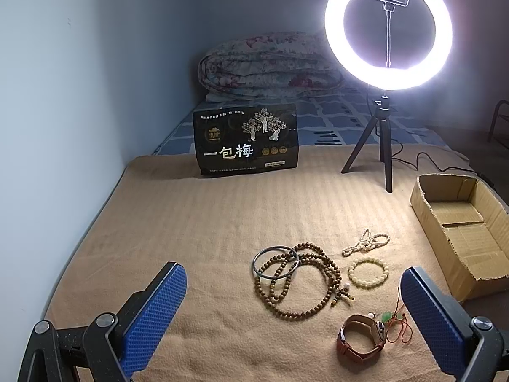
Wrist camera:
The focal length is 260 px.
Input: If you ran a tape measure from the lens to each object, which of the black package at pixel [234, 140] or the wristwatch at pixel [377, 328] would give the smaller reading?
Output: The wristwatch
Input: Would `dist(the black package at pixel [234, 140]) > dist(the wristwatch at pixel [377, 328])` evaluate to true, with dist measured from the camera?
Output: Yes
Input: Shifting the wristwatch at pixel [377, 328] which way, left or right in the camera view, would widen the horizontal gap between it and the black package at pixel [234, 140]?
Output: Right
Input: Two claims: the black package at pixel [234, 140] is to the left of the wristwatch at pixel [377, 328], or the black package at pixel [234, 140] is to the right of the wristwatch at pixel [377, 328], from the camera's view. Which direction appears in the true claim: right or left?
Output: Left
